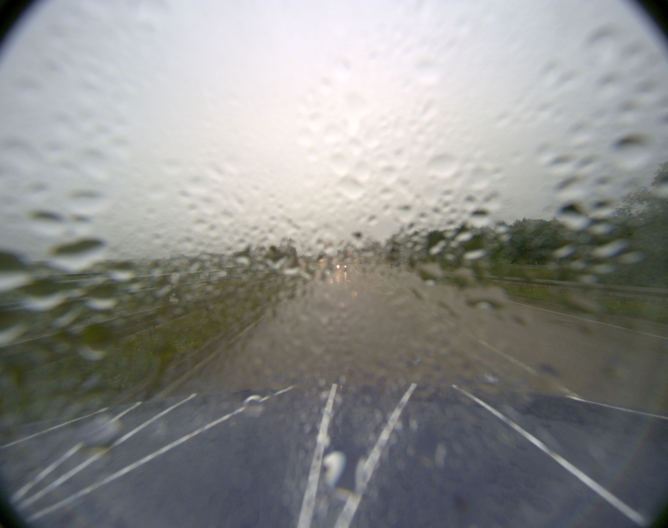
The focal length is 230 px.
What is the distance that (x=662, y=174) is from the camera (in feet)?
25.6

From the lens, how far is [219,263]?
70734 mm

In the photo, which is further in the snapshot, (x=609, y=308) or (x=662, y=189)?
(x=662, y=189)

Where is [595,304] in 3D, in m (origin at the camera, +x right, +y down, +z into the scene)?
(7.60, 1.09, 6.84)

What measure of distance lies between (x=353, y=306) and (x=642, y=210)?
11.0m

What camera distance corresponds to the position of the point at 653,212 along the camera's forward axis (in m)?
8.24

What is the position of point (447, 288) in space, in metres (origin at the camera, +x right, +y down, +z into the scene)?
(7.00, 1.39, 14.65)

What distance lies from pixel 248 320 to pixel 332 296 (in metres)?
5.24

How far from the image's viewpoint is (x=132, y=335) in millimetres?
3598

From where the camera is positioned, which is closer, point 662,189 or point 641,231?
point 662,189

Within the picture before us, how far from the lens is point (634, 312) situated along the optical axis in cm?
587

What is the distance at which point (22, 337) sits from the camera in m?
4.98

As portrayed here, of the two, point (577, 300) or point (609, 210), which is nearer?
point (577, 300)

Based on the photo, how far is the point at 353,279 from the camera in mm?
21545

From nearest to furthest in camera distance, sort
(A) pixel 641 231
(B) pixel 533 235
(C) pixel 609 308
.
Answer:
(C) pixel 609 308 < (A) pixel 641 231 < (B) pixel 533 235

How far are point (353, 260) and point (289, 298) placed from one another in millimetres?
54046

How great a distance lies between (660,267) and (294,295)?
47.9ft

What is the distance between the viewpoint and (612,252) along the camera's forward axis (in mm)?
9196

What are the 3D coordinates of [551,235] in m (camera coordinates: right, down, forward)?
(64.42, -9.26, 69.75)

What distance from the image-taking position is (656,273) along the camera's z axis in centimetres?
881

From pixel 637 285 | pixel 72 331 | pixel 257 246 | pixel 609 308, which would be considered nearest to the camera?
pixel 72 331

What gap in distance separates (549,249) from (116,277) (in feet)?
320

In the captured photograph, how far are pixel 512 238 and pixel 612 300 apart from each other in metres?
85.8
